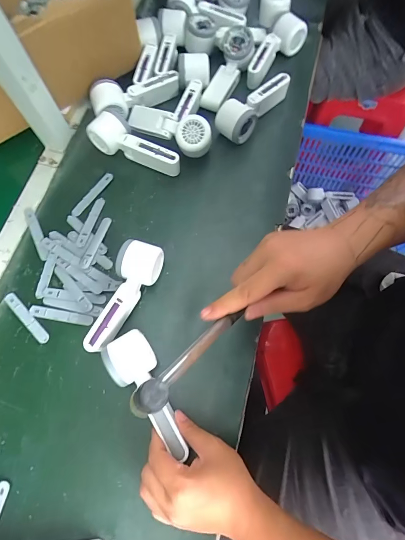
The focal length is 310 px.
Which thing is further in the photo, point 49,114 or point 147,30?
point 147,30

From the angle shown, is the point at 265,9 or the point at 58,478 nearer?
the point at 58,478

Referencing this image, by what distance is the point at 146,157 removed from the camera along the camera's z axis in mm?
520

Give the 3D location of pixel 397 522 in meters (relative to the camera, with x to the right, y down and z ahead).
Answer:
(0.253, 0.326, 0.398)

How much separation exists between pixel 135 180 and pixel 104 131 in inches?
3.67

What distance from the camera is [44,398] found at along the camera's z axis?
427 millimetres

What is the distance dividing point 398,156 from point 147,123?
0.896m

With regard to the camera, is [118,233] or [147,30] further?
[147,30]

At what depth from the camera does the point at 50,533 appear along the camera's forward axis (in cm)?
37.5

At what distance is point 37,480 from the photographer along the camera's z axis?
394 millimetres

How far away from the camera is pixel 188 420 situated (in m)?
0.389

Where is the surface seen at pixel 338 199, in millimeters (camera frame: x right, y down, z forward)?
(543, -282, 1227)

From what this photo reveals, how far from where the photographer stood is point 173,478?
1.053 feet

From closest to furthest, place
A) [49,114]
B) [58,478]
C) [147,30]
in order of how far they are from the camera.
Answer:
[58,478] → [49,114] → [147,30]

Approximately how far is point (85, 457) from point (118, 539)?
10.1 centimetres

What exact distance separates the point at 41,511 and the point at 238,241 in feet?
1.492

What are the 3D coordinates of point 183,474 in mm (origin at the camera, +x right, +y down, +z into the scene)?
(-20, 216, 325)

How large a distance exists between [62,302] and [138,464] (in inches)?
9.81

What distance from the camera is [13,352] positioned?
448 mm

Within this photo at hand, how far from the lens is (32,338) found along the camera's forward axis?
1.479 ft

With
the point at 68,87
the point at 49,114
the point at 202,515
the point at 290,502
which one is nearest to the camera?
the point at 202,515

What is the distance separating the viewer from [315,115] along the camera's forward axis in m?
1.025

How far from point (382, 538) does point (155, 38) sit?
92.2 centimetres
